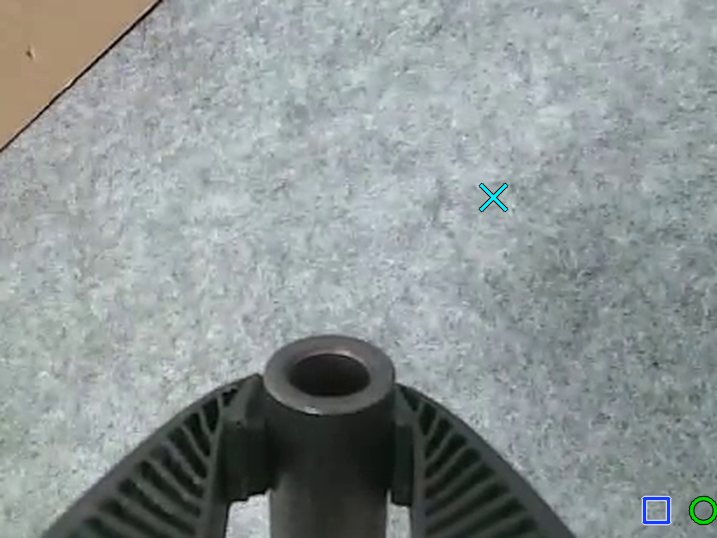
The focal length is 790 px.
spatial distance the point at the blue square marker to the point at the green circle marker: 0.011m
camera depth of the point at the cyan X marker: 0.246m
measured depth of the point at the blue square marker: 0.200m
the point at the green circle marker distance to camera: 0.196m
